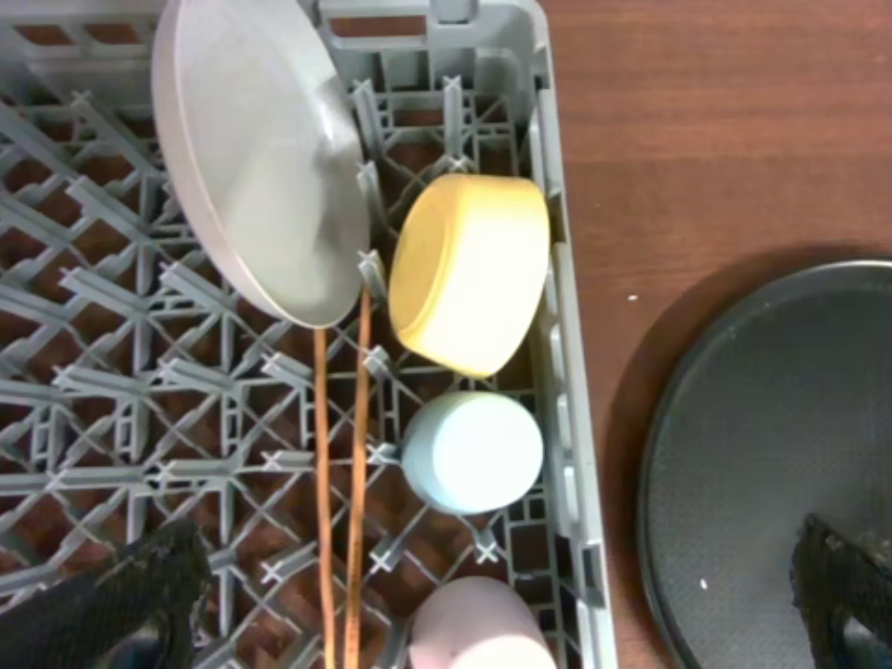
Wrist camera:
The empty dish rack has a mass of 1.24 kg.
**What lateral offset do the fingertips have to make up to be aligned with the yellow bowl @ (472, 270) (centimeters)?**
left by 1.5 centimetres

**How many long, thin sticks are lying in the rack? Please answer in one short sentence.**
There are two long, thin sticks in the rack.

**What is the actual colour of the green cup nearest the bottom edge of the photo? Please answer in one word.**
Pink

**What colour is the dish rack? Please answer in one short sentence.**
The dish rack is grey.

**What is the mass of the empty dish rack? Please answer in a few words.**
1.24 kg

